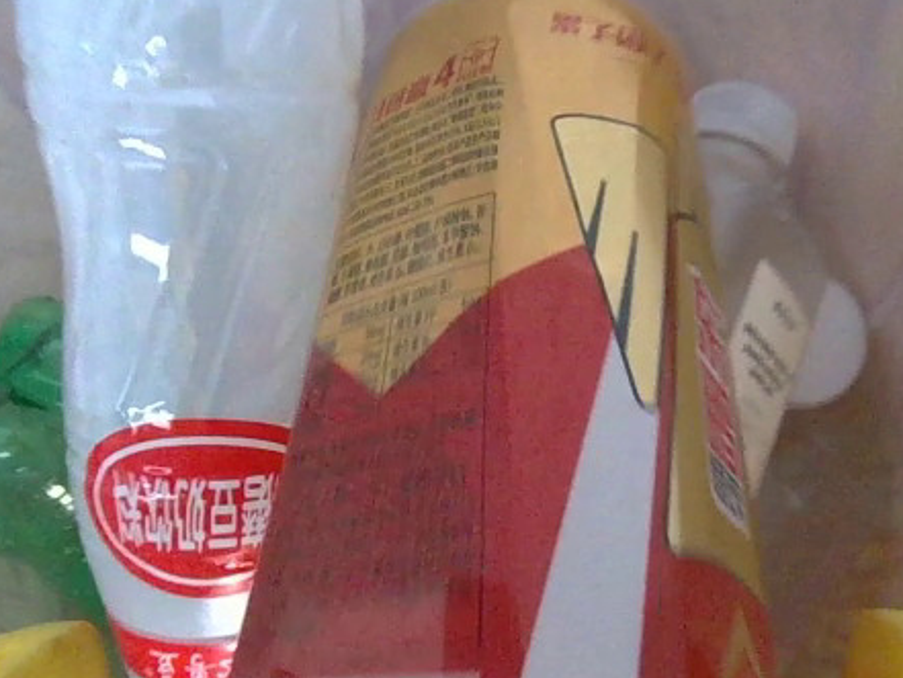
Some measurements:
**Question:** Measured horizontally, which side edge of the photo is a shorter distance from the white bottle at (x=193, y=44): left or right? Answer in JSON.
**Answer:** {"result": "left"}

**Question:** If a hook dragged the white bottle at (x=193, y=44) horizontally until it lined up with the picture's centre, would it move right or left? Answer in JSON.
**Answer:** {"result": "right"}

